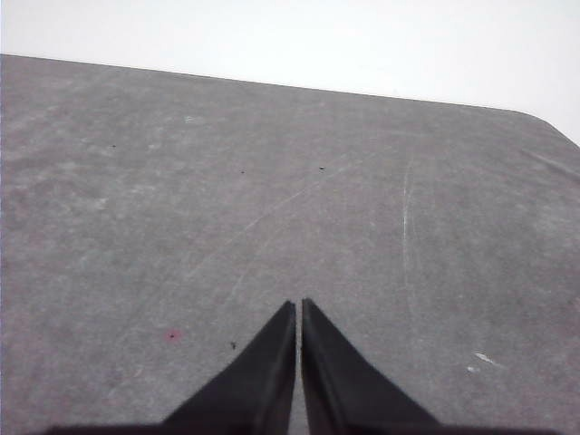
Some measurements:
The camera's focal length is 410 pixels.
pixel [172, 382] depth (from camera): 0.224 m
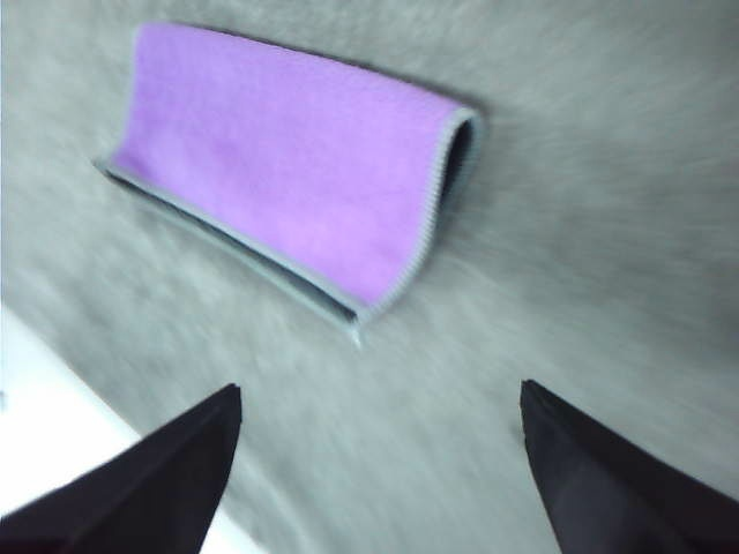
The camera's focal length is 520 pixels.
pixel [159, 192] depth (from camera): 0.332 m
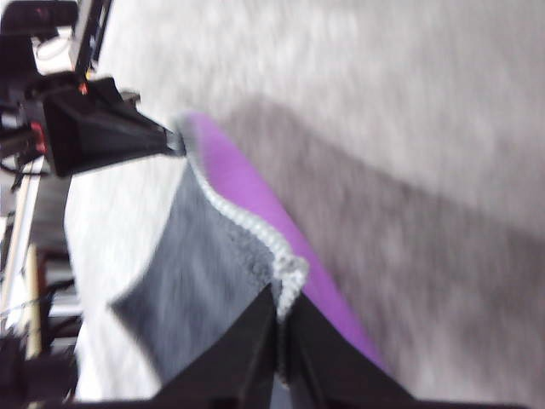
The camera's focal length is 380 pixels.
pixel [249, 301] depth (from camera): 0.216 m
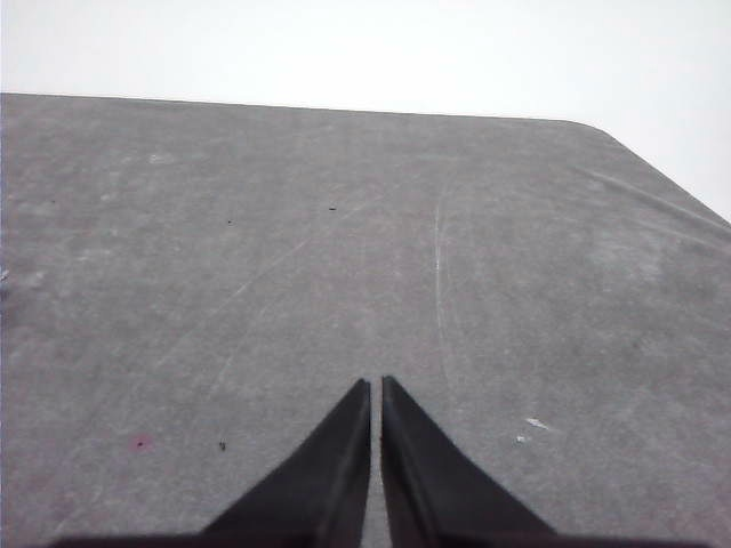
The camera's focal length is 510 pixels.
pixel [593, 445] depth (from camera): 0.261 m
